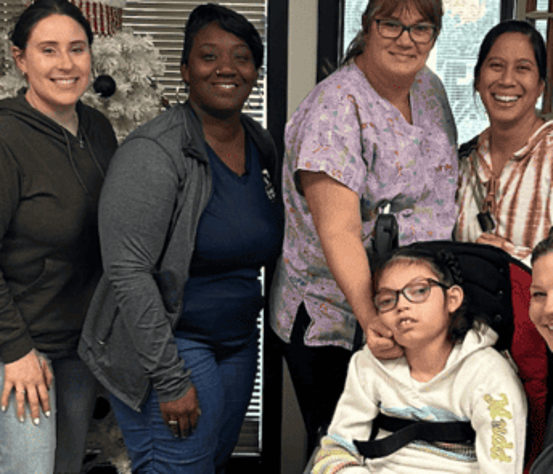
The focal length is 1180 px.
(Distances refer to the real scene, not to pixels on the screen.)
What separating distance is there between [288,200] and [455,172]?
0.38m

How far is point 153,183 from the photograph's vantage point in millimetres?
2551

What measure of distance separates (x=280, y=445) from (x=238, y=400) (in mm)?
1210

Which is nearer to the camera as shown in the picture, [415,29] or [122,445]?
[415,29]

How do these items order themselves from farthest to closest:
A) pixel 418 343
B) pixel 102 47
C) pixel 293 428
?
pixel 293 428
pixel 102 47
pixel 418 343

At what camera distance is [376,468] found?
8.00 ft

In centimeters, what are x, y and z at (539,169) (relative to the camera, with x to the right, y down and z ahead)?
(57, -14, 258)

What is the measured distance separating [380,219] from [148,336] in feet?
1.84

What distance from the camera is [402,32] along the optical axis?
2.53 meters

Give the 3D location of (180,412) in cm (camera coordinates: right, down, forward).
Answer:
(-21, 39, 262)

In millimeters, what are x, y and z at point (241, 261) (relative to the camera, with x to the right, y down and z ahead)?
(-79, 56, 2711)

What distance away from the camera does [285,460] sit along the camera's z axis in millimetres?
4018

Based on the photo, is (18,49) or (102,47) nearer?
(18,49)

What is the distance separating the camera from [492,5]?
6698mm

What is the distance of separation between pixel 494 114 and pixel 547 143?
132 mm

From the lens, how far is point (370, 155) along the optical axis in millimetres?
2564

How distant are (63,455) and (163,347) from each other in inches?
19.6

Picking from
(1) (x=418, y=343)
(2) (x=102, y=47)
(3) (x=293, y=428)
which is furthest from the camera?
(3) (x=293, y=428)

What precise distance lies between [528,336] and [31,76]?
1220 millimetres

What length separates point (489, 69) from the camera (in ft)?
8.57

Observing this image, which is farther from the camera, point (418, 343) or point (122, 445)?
point (122, 445)

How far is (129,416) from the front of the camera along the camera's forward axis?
271 centimetres

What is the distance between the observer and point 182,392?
8.57ft
